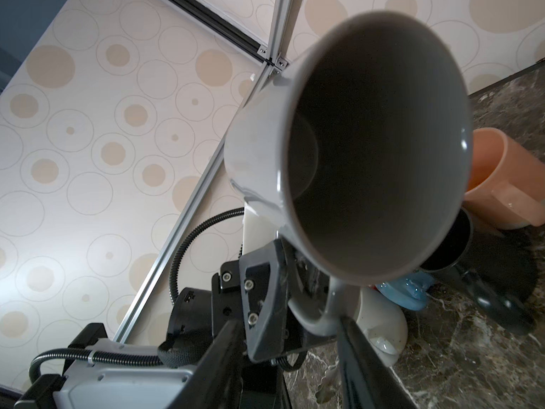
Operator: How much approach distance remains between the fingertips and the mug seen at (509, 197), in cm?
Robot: 13.6cm
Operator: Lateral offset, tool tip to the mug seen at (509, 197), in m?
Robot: Right: 0.210m
